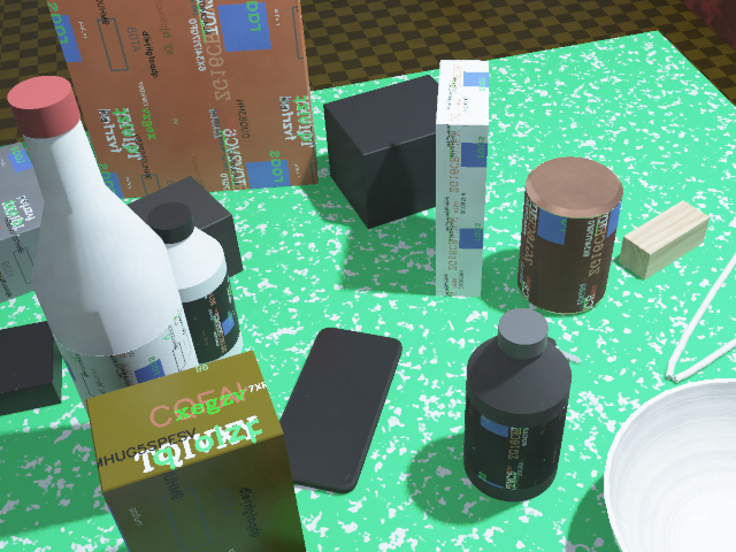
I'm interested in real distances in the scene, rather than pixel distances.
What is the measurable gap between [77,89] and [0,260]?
16.1 cm

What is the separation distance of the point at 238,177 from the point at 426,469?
14.33 inches

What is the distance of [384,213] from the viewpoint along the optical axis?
0.818 meters

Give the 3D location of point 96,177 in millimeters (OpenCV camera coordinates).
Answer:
(-142, -51, 480)

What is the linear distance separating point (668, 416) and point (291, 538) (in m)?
0.261

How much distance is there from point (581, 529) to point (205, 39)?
0.490 metres

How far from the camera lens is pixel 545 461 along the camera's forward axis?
1.925 feet

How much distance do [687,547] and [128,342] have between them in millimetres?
372

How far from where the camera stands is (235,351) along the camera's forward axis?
712 millimetres

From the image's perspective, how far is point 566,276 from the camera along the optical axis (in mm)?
700

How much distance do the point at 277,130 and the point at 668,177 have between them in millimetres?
373

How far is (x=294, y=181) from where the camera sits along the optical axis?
0.871 metres

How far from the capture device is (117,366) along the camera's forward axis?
53.1cm

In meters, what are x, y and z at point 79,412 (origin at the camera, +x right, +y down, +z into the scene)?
(-0.215, 0.102, 0.688)

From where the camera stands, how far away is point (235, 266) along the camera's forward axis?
2.565ft

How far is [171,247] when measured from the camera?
636 mm

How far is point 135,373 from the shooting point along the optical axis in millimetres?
539

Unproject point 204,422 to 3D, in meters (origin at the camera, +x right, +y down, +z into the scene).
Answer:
(-0.086, 0.077, 0.481)
